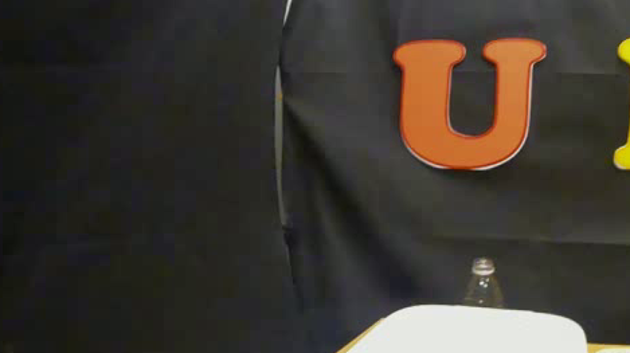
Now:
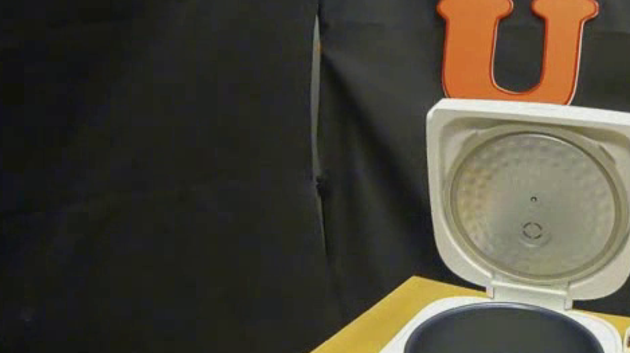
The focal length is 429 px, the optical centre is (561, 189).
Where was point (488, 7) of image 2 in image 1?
[442, 54]
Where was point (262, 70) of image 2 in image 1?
[228, 118]
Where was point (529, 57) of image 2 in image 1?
[483, 101]
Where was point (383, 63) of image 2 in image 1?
[343, 112]
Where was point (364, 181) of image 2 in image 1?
[329, 227]
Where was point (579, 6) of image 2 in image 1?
[528, 49]
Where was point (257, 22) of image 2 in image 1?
[222, 70]
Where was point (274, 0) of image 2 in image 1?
[238, 48]
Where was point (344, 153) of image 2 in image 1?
[308, 200]
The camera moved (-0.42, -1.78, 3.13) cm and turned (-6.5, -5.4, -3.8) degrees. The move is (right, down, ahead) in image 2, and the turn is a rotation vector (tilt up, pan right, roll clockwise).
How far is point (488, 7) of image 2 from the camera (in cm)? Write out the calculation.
In image 1: (442, 54)
Lens distortion: too large to triangulate
Depth by eye ≈ 74.6 cm
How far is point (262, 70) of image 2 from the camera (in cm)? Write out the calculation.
In image 1: (228, 118)
Lens distortion: too large to triangulate
Depth by eye ≈ 66.5 cm
